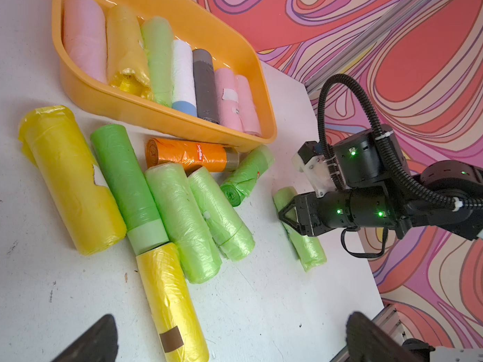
(1) Can u tell how long the yellow roll seen at [56, 147] is
Measure in millimetres. Number only.
Solution: 142
(2) Given the orange roll seen at [217, 157] and the yellow roll seen at [56, 147], return the one farther from the camera.
Solution: orange roll
(3) Estimate the true distance between the orange roll seen at [217, 157] and the yellow roll seen at [56, 147]. Measure in millimetres. Number only.
Solution: 206
